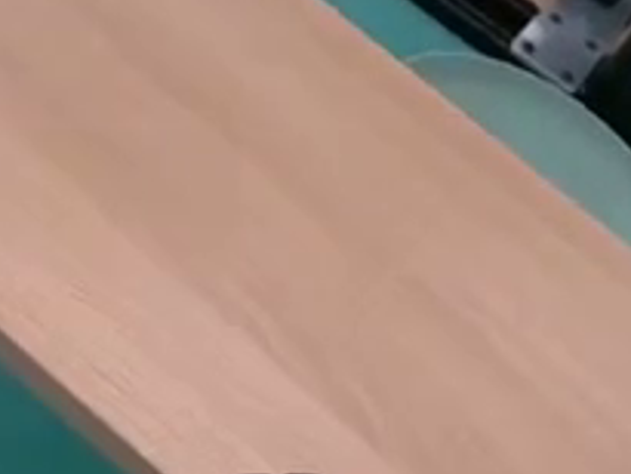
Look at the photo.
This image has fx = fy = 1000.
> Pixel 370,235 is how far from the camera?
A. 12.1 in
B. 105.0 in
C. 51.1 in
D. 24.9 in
A
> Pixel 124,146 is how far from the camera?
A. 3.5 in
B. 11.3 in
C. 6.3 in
B
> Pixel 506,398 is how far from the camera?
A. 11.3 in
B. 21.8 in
A
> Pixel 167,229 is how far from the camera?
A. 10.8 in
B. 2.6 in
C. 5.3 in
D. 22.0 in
A
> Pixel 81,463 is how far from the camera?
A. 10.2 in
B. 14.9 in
B
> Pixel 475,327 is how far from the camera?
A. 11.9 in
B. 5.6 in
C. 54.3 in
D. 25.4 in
A
